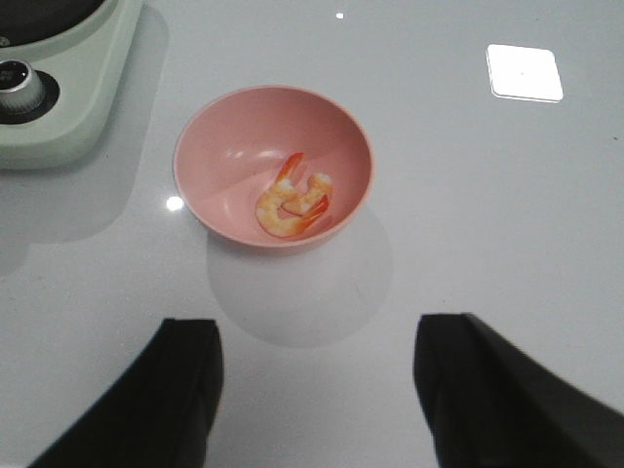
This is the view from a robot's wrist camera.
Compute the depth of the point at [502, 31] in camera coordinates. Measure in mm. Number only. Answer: 490
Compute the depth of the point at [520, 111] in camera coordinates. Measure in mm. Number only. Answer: 436
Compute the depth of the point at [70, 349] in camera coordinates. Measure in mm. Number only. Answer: 310
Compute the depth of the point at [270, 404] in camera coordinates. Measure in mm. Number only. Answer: 300
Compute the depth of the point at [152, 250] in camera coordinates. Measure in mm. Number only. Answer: 348
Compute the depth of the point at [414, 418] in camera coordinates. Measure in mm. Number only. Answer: 299
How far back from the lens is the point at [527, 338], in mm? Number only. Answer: 330
